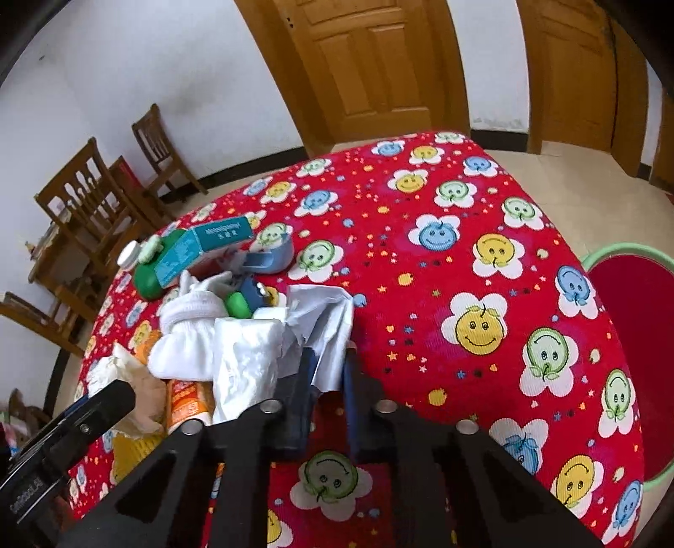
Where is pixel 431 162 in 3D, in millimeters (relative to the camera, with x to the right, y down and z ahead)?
(97, -123, 217)

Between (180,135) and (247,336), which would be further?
(180,135)

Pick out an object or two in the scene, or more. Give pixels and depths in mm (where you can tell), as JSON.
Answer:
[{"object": "table", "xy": [464, 261], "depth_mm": 145}, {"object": "red bin", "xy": [632, 337]}, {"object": "torn white wrapper", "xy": [329, 333], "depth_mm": 124}]

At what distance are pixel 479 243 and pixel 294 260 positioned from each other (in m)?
0.13

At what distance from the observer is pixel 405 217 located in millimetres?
184

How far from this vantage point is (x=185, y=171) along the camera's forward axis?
5.375ft

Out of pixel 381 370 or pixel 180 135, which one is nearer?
pixel 381 370

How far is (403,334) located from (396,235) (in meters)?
0.07

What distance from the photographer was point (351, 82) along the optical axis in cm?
116.8

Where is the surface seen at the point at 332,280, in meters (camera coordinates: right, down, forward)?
(0.001, -0.006, 0.171)

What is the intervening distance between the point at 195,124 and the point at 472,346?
199.3 centimetres

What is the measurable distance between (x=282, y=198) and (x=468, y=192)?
179 millimetres

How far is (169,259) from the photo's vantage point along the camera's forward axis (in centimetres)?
16.8

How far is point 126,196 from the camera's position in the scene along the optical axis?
0.96 meters

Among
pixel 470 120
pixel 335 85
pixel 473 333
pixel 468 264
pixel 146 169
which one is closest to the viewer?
pixel 473 333

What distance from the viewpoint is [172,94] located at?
1141 mm

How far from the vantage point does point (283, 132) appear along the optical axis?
1.38 metres

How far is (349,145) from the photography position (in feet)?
4.92
